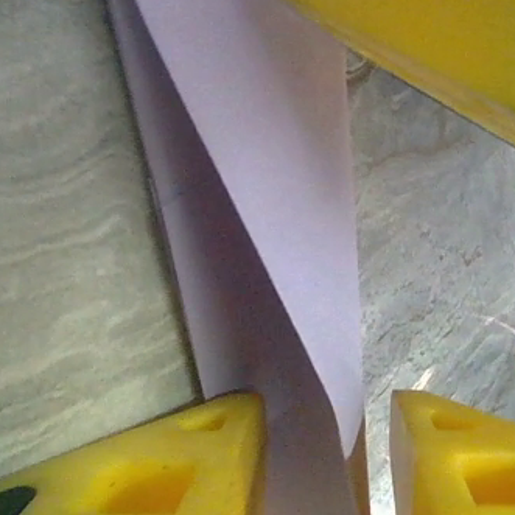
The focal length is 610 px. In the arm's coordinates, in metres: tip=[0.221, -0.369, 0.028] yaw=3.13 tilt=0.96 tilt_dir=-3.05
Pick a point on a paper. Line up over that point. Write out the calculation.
Paper: at (237, 86)
Going straight down, the gripper lands at: (290, 408)
Error right in the image: about -0.005 m
Error up in the image: about 0.051 m
Image right, in the arm's axes = (cos(yaw), sin(yaw)) = (cos(3.13), sin(3.13)) = (-1.000, 0.012)
Image up, in the arm's axes = (-sin(yaw), cos(yaw)) = (-0.012, -1.000)
Move = error right * image right + error up * image up = -0.005 * (-1.000, 0.012) + 0.051 * (-0.012, -1.000) = (0.004, -0.051) m
Goal = tip + move = (0.221, -0.369) + (0.004, -0.051) = (0.225, -0.420) m
Length of the move = sqrt(0.004^2 + (-0.051)^2) = 0.051 m
Lined up already (within 0.02 m)? 0.051 >= 0.02, so no
